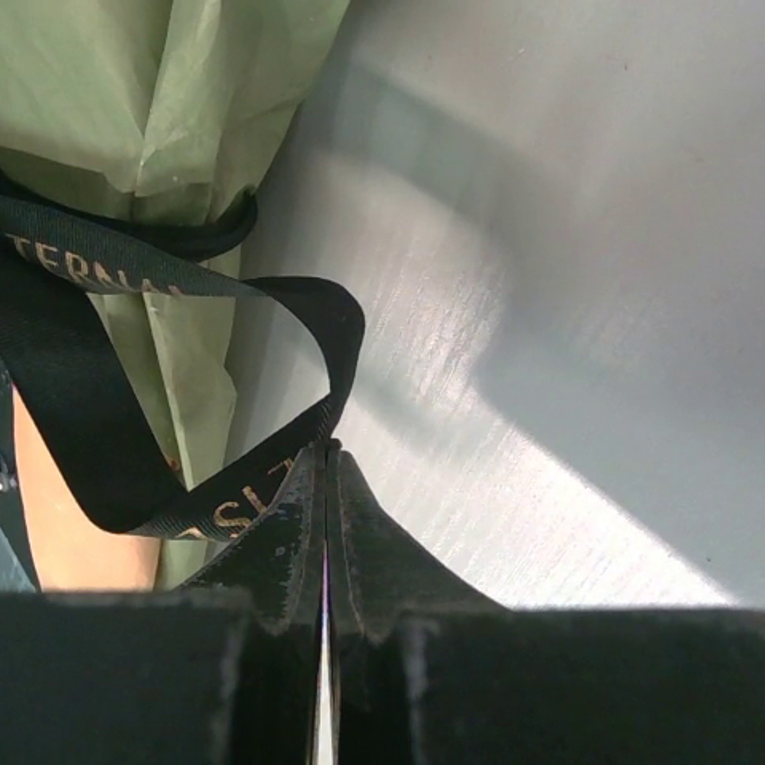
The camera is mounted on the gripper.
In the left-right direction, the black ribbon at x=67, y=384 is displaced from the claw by 2.5in left.
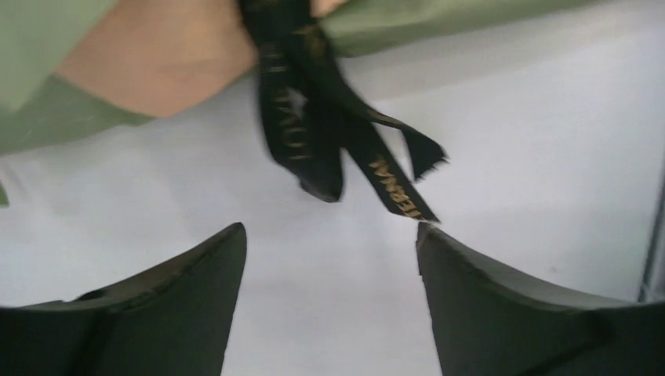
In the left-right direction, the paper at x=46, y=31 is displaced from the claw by 3.9in left.
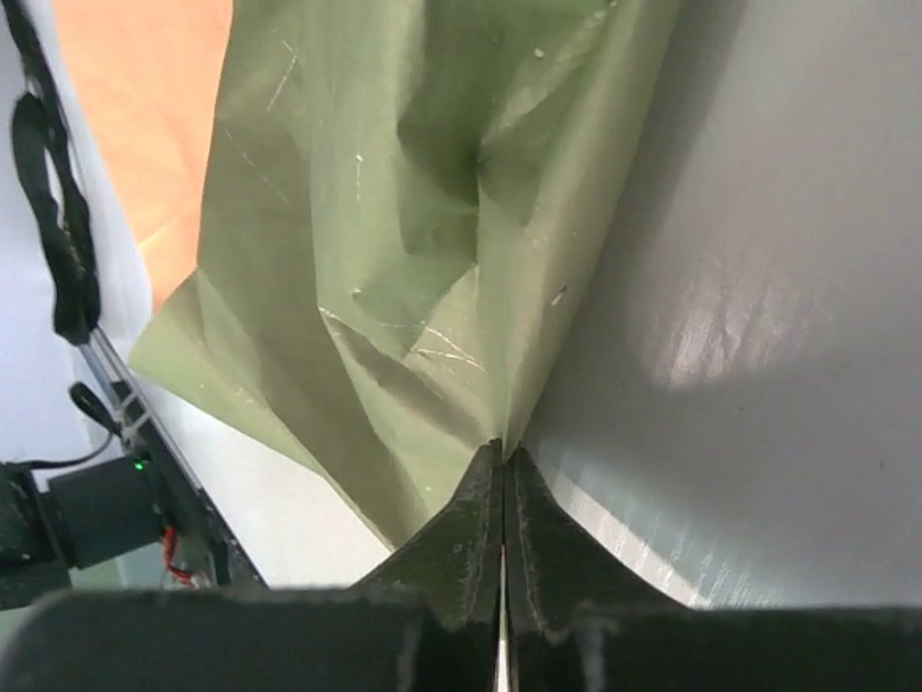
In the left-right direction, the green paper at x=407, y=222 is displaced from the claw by 0.7in left.
